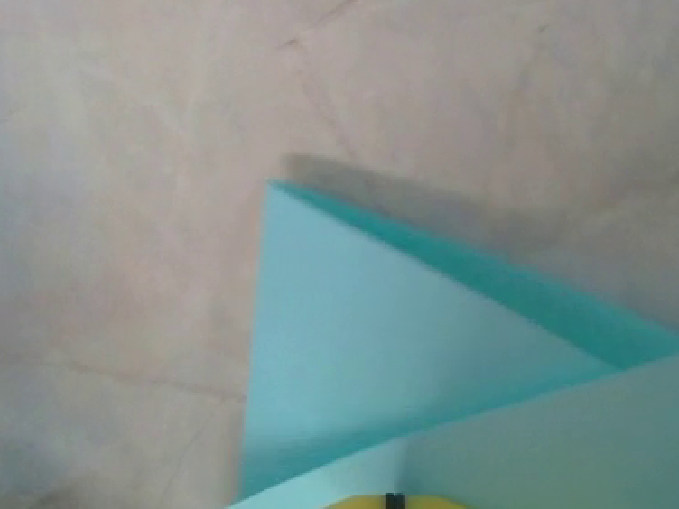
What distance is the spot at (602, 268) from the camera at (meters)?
Somewhere near 0.08 meters.

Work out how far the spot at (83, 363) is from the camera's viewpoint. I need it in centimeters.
I'd estimate 15 centimeters.

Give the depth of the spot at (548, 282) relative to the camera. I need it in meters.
Approximately 0.09 meters.

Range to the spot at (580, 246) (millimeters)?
Approximately 83 millimeters.

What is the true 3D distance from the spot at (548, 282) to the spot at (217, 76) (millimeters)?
58 millimeters or so.

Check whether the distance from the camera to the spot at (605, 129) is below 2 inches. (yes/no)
no

